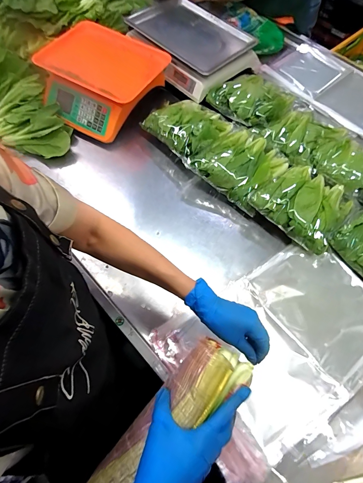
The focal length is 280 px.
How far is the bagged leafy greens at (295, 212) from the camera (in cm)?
64.7
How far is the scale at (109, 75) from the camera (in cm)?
78.5
